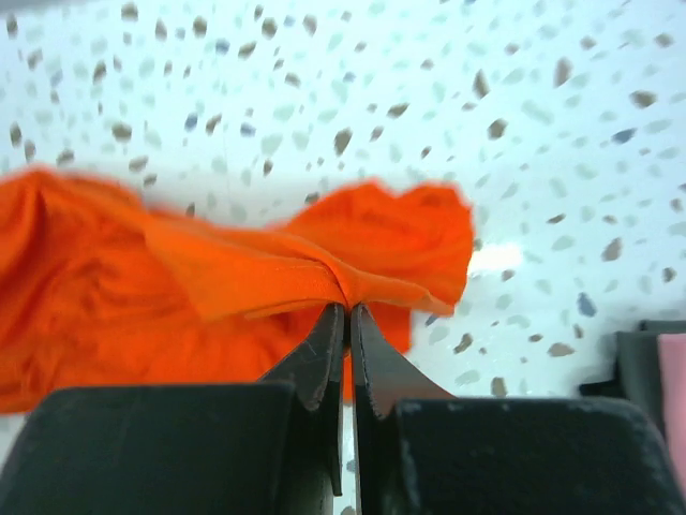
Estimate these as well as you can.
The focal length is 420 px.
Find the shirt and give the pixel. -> column 130, row 291
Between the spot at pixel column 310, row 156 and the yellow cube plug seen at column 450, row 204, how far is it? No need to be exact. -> This image doesn't seem to have a yellow cube plug in it.
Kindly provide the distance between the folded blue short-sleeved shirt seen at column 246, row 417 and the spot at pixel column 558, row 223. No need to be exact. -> I don't see a folded blue short-sleeved shirt.
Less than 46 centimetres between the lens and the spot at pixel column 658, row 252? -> yes
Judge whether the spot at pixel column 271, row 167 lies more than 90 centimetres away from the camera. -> no
